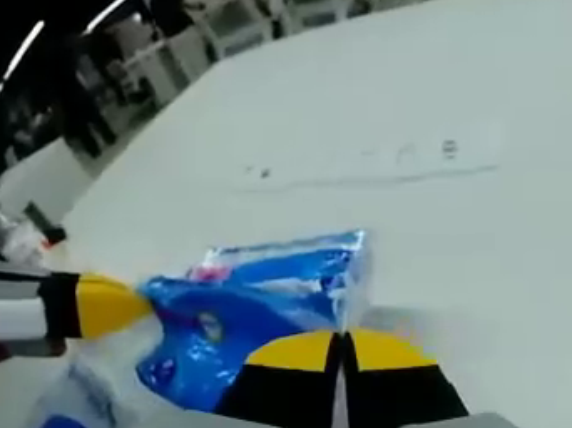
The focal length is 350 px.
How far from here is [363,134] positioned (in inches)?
14.16

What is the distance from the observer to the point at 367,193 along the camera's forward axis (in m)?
0.294

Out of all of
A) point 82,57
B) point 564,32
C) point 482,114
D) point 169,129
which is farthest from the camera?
point 82,57

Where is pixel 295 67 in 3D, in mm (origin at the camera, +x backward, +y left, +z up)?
(-631, -13, 275)

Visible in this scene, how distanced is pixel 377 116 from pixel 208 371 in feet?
1.040

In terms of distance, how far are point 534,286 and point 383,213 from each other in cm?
13.0

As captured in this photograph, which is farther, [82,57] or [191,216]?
[82,57]

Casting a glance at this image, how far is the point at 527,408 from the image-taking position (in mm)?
125

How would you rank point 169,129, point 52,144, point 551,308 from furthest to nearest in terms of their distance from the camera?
point 52,144 > point 169,129 > point 551,308

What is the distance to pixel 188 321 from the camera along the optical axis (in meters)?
0.179

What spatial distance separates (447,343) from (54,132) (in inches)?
189.52

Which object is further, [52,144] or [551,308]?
[52,144]

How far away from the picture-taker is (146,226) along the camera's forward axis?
1.419 feet

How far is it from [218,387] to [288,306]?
0.054m

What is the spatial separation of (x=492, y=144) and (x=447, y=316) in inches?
6.36

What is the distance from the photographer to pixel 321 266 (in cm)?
15.4

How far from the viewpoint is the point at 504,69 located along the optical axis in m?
0.326

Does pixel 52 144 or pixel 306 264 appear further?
pixel 52 144

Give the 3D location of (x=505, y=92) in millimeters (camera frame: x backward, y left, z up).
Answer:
(-298, -224, 120)

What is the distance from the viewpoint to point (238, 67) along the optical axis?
0.838m

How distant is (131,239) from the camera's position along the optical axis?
428 millimetres

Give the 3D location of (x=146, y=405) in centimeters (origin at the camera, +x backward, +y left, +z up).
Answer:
(-23.0, 11.0, -14.9)

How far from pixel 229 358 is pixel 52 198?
1945mm
